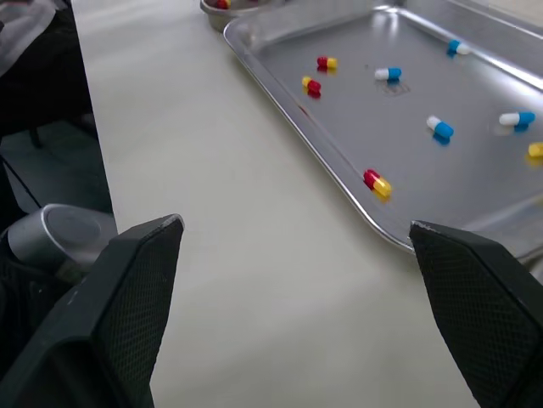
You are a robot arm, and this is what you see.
how much farther is the point at (40, 306) compared to the point at (151, 236)
(Unit: mm) Tell me briefly. -> The point at (40, 306) is farther by 201 mm.
how much farther is the point at (368, 86) compared to the point at (411, 175)
(Unit: mm) Tell me briefly. -> The point at (368, 86) is farther by 66 mm.
how much farther is the point at (165, 142) compared to the point at (439, 282)
(Unit: mm) Tell me briefly. -> The point at (165, 142) is farther by 163 mm.
Quick check: how far is the point at (394, 229) from the point at (151, 236) (mm)? Tell me briefly. -> About 107 mm apart.
Tell me the distance from the viewpoint to the point at (394, 229). (Unit: mm) Tell me briefly. -> It's roughly 146 mm from the lens.
Measure how far the point at (165, 142) and the point at (439, 282) are from each other. (Unit: mm) Tell me briefly. -> About 216 mm apart.
